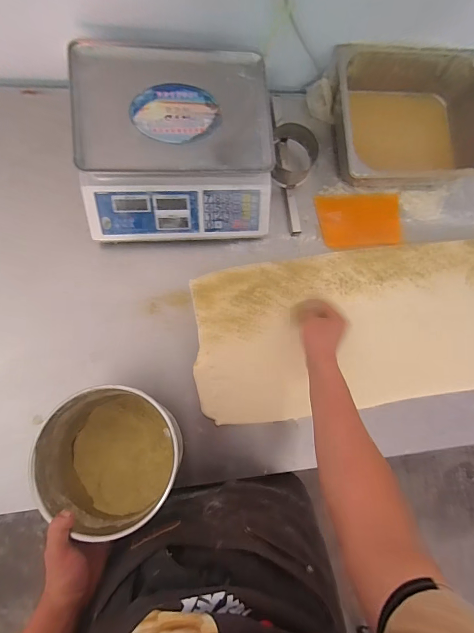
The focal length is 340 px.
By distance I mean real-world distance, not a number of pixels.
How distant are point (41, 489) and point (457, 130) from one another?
41.33 inches

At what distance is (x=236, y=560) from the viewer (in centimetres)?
39.2

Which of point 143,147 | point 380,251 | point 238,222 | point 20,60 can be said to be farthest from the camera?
point 20,60

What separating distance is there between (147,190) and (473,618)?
0.678 metres

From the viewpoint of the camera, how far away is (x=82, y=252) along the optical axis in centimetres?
70.2

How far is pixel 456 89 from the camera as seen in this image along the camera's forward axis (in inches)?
30.18

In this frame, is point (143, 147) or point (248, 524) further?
point (143, 147)

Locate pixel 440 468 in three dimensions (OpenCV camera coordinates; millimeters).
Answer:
(944, 706, 1539)

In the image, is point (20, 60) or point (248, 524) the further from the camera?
point (20, 60)

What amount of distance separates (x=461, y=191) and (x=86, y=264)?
0.856 meters

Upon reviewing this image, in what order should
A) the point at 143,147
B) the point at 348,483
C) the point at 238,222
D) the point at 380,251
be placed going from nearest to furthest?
1. the point at 348,483
2. the point at 143,147
3. the point at 238,222
4. the point at 380,251

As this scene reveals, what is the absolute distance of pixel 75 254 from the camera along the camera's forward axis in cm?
70.2

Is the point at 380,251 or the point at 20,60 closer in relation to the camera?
the point at 380,251

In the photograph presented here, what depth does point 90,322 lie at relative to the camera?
0.719 metres

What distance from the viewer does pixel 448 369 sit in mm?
784

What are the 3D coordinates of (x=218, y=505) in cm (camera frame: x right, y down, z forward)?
(-2.8, 28.9, 51.7)

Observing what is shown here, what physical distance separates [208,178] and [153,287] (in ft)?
0.839

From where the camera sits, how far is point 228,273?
695 millimetres

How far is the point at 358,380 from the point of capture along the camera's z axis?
2.348 ft

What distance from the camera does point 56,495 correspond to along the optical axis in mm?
485

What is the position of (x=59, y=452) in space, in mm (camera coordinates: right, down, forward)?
(-267, 205, 518)

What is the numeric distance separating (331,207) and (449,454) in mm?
1425

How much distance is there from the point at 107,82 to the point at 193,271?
357mm
